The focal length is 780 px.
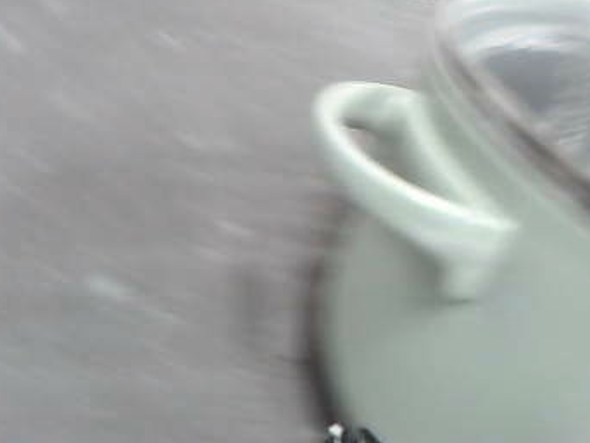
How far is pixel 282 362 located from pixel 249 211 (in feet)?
0.343

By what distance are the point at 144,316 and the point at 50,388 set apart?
0.050 meters

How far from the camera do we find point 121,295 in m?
0.316

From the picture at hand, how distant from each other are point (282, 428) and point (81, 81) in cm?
26.0

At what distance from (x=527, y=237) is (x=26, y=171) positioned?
25.7cm

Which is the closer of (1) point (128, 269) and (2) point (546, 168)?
(2) point (546, 168)

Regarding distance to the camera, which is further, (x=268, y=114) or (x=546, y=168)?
(x=268, y=114)

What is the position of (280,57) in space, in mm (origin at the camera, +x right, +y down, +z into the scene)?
(-9, -112, 554)

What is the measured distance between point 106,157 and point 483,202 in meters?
0.246

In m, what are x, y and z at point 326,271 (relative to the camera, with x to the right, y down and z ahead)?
(0.015, 0.023, 0.361)

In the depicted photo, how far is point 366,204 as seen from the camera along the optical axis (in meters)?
0.193

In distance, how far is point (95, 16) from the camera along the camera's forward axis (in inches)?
21.01

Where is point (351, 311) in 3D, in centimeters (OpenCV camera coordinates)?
(1.9, 3.1, 26.9)

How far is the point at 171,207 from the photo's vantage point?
1.229 ft

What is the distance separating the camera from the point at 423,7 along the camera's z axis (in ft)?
2.389

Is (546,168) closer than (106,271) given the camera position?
Yes

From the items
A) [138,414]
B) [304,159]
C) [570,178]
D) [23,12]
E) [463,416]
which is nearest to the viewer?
[570,178]

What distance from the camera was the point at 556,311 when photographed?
0.186 m

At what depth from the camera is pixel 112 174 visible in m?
0.387

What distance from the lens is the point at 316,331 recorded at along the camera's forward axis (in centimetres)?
32.4

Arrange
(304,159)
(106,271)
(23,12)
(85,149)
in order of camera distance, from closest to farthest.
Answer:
1. (106,271)
2. (85,149)
3. (304,159)
4. (23,12)

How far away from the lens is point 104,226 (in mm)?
351

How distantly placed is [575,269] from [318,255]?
0.647 ft
